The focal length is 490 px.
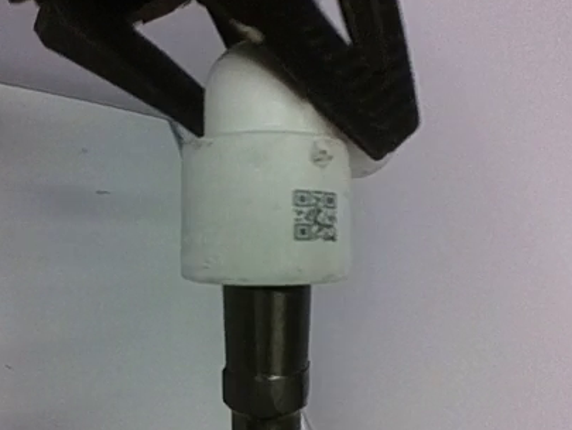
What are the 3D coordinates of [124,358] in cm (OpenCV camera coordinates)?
(-16.1, 14.4, 45.5)

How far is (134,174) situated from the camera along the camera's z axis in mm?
628

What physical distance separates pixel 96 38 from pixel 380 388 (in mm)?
624

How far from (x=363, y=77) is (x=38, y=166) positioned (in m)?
0.49

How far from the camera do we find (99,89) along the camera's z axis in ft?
2.03

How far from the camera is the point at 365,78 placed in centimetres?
9.9

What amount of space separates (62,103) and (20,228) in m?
0.22

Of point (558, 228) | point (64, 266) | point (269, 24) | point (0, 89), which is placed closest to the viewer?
point (269, 24)

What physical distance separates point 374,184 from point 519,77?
0.25 meters

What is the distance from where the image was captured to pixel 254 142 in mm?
96

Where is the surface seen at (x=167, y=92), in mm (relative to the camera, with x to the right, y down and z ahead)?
(-31, -33, 123)

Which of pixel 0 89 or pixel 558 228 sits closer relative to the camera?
pixel 0 89

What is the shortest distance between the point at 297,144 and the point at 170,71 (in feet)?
0.16

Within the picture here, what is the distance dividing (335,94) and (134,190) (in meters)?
0.55

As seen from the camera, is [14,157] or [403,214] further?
[403,214]

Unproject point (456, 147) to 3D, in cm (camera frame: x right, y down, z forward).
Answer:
(22.8, -9.1, 62.0)

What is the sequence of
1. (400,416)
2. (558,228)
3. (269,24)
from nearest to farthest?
(269,24)
(558,228)
(400,416)

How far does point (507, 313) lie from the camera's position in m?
0.57

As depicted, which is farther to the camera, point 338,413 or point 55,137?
point 338,413

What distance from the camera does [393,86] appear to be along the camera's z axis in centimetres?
10.4

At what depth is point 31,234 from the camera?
443 mm

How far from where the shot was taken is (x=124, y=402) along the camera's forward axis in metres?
0.43

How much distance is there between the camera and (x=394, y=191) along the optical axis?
0.66 metres
